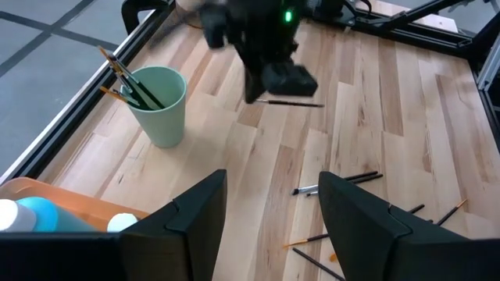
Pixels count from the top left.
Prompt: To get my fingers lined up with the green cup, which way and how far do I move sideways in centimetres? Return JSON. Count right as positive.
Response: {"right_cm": -12.9}

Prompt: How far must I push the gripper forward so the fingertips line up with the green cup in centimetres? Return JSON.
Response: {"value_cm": 22.5}

